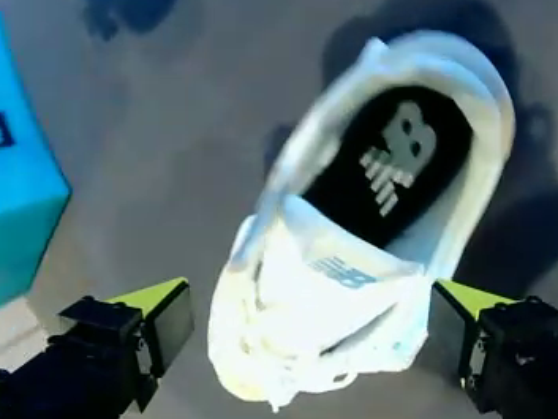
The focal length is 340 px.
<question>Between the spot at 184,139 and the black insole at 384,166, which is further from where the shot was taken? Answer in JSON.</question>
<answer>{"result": "spot at 184,139"}</answer>
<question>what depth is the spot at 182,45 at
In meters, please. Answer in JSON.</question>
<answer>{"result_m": 0.233}</answer>
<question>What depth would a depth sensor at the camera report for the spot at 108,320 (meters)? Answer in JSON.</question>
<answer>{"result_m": 0.073}</answer>
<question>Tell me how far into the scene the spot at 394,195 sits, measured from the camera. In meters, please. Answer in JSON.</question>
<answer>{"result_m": 0.173}</answer>
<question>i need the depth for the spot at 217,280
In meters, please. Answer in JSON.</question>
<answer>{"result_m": 0.283}</answer>
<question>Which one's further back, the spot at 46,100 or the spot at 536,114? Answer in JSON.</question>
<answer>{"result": "spot at 46,100"}</answer>
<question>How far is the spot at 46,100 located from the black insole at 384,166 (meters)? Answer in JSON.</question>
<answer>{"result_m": 0.370}</answer>
